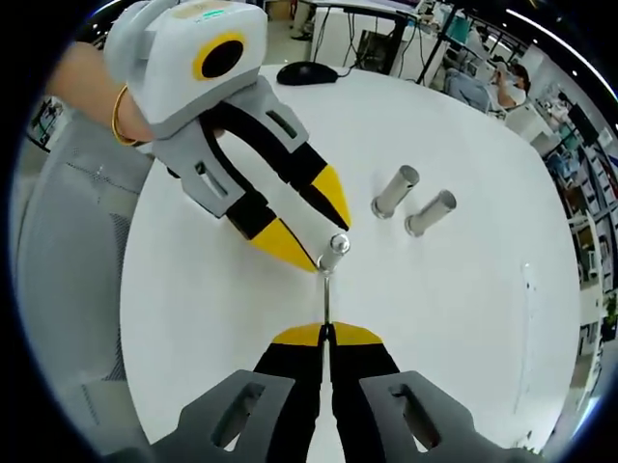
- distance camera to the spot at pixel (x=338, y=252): 12.5 cm
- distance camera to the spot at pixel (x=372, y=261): 19.0 cm
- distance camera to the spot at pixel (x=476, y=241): 21.3 cm
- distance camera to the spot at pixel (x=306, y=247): 18.9 cm
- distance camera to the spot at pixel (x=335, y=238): 12.6 cm
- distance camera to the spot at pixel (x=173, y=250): 17.2 cm
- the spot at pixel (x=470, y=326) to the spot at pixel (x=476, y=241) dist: 11.1 cm
